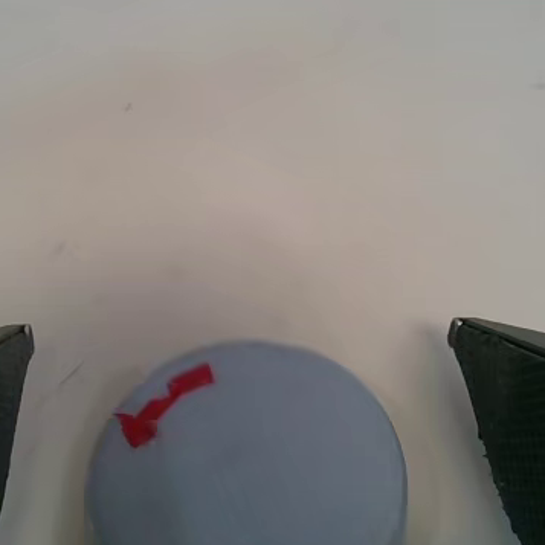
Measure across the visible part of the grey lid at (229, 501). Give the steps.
Physical size ≈ 4.2 cm
Endpoints: (86, 501), (406, 501)
Size in pixels = 406 - 86 = 320 px
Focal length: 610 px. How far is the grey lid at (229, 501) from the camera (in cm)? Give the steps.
Depth = focal length * physical size / size in pixels = 610 * 4.2 / 320 = 8.0 cm
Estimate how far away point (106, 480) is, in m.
0.08
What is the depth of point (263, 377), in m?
0.09
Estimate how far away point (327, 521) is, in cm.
7.5
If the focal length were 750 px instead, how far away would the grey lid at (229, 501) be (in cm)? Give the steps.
Depth = focal length * physical size / size in pixels = 750 * 4.2 / 320 = 9.8 cm
